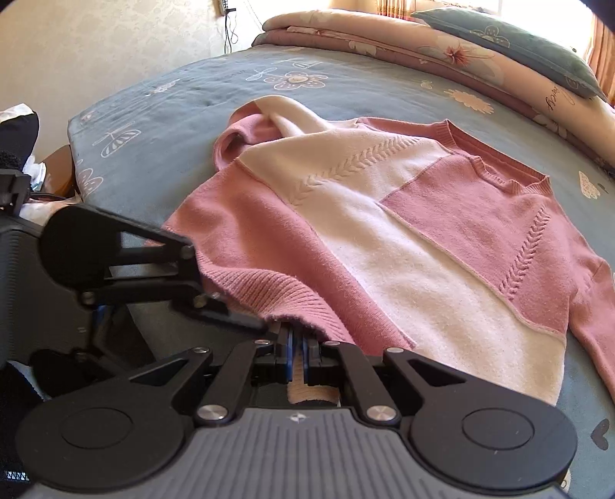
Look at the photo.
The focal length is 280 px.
Depth to the spot at (196, 31), please.
The spot at (196, 31) sits about 128.9 centimeters away.

Camera-wise, the spot at (225, 396) or the spot at (99, 188), which is closer?
The nearer one is the spot at (225, 396).

So how far away from us is the spot at (396, 240) in this picture?
Close to 26.9 centimeters.

Which is nearer to the camera, would you say: the spot at (432, 140) or the spot at (317, 113)?
That would be the spot at (432, 140).

how far is it the spot at (99, 188) to the spot at (396, 240)
roughly 46.7 centimeters

